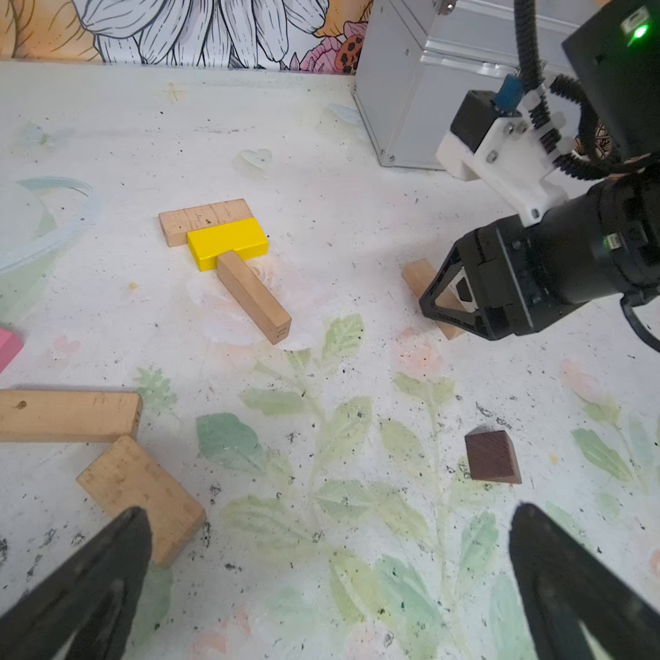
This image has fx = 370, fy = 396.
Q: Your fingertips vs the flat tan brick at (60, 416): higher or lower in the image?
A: In the image, the fingertips appear lower than the flat tan brick at (60, 416).
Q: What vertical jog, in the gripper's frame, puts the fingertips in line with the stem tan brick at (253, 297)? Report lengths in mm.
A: It's 23 millimetres down in the gripper's frame.
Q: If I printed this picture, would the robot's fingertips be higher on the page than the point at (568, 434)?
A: No.
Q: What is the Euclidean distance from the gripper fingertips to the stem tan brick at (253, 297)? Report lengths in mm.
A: My estimate: 201 millimetres.
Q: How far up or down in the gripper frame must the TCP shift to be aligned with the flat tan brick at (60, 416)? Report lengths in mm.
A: Shift 55 millimetres down.
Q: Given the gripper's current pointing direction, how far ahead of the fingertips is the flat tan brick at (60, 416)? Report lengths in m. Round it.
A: 0.11 metres along the approach axis.
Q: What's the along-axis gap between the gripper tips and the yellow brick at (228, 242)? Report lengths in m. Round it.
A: 0.24 metres or so.
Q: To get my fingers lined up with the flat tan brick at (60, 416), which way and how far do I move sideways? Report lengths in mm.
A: Maybe 154 millimetres to the left.
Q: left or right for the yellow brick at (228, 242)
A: Should be left.
